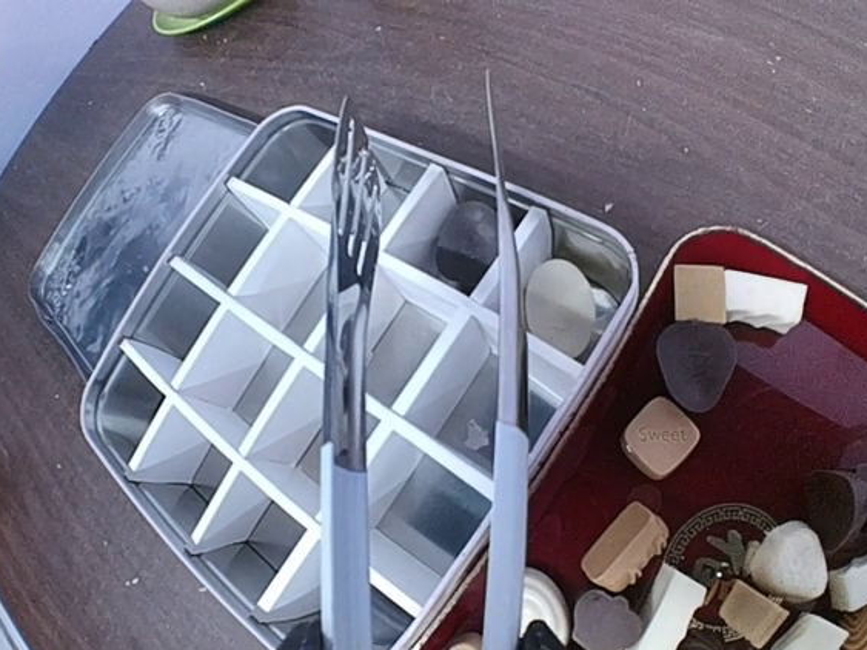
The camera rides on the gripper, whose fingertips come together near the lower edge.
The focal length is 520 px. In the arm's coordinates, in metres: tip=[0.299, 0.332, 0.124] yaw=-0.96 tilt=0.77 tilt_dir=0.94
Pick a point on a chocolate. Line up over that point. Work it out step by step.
Chocolate: at (609, 627)
Where the gripper would land: (504, 584)
Offset right in the image ≈ 0.040 m
Offset up in the image ≈ -0.016 m
Image right, in the arm's axes = (cos(yaw), sin(yaw)) = (cos(-0.96), sin(-0.96)) = (0.574, -0.819)
Image up, in the arm's axes = (-sin(yaw), cos(yaw)) = (0.819, 0.574)
Move = offset right * image right + offset up * image up = 0.040 * (0.574, -0.819) + (-0.016) * (0.819, 0.574) = (0.010, -0.042) m
Target = tip + move = (0.299, 0.332) + (0.010, -0.042) = (0.309, 0.290) m
Distance to move = sqrt(0.010^2 + (-0.042)^2) = 0.043 m
Already lined up (within 0.02 m)? 0.043 >= 0.02, so no
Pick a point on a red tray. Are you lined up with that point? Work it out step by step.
Red tray: at (810, 399)
Where the gripper would land: (504, 584)
Offset right in the image ≈ 0.134 m
Offset up in the image ≈ 0.061 m
Image right, in the arm's axes = (cos(yaw), sin(yaw)) = (cos(-0.96), sin(-0.96)) = (0.574, -0.819)
Image up, in the arm's axes = (-sin(yaw), cos(yaw)) = (0.819, 0.574)
Move = offset right * image right + offset up * image up = 0.134 * (0.574, -0.819) + 0.061 * (0.819, 0.574) = (0.127, -0.075) m
Target = tip + move = (0.299, 0.332) + (0.127, -0.075) = (0.426, 0.257) m
Distance to move = sqrt(0.127^2 + (-0.075)^2) = 0.147 m
Lined up (within 0.02 m)? 0.147 >= 0.02, so no
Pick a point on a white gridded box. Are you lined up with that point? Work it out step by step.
White gridded box: at (205, 396)
Where the gripper would land: (504, 584)
Offset right in the image ≈ -0.119 m
Offset up in the image ≈ 0.078 m
Image right, in the arm's axes = (cos(yaw), sin(yaw)) = (cos(-0.96), sin(-0.96)) = (0.574, -0.819)
Image up, in the arm's axes = (-sin(yaw), cos(yaw)) = (0.819, 0.574)
Move = offset right * image right + offset up * image up = -0.119 * (0.574, -0.819) + 0.078 * (0.819, 0.574) = (-0.004, 0.142) m
Target = tip + move = (0.299, 0.332) + (-0.004, 0.142) = (0.295, 0.474) m
Distance to move = sqrt((-0.004)^2 + 0.142^2) = 0.142 m
Lined up (within 0.02 m)? 0.142 >= 0.02, so no
